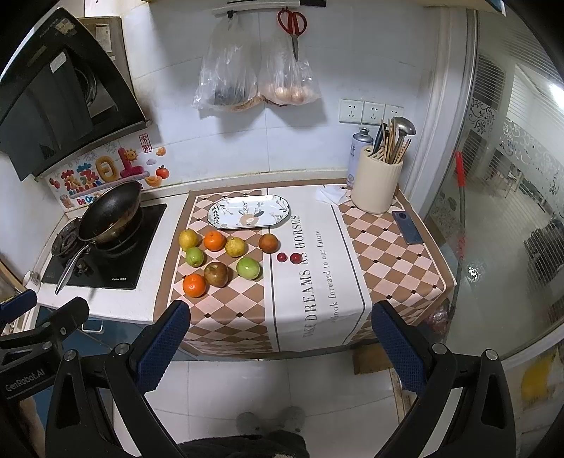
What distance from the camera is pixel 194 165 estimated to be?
78.0 centimetres

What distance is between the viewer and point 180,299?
1.750 ft

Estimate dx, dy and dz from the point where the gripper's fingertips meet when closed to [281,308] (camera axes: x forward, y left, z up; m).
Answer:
(0.385, -0.002, -0.130)

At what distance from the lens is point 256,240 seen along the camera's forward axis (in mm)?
662

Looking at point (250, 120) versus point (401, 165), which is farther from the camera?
point (250, 120)

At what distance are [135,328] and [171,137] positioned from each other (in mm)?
691

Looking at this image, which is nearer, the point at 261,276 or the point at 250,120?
the point at 261,276

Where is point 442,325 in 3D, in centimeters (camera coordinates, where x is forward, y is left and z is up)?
(91.3, -92.2, -48.5)

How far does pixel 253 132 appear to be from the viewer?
70.8 cm

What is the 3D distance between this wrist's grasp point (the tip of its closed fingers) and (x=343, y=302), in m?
0.442

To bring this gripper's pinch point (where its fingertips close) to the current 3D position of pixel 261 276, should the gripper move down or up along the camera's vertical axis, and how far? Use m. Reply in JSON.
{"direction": "down", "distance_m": 0.060}

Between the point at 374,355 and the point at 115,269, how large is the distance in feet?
4.182

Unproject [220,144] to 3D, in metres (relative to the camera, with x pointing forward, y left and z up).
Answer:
(0.728, 0.221, 0.352)

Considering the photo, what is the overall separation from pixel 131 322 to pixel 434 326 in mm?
1413

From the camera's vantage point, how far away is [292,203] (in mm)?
769

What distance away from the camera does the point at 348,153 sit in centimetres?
79.1

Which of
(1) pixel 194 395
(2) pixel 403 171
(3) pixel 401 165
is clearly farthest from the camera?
(1) pixel 194 395

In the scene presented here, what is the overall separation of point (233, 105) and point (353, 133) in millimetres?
452

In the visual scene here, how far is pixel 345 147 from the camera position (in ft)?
2.525

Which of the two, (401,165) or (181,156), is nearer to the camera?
(401,165)

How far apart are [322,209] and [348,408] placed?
3.479 feet

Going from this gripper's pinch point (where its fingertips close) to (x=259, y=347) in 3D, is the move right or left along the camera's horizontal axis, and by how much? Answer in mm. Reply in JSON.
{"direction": "left", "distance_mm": 67}

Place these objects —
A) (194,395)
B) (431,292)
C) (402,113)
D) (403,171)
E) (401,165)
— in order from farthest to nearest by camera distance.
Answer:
(194,395) → (403,171) → (402,113) → (401,165) → (431,292)

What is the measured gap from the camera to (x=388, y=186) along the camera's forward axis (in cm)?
63.4

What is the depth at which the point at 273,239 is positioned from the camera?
2.002 ft

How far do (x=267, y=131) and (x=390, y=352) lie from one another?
0.771 m

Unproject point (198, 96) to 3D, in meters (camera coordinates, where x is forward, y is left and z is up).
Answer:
(0.471, 0.223, 0.391)
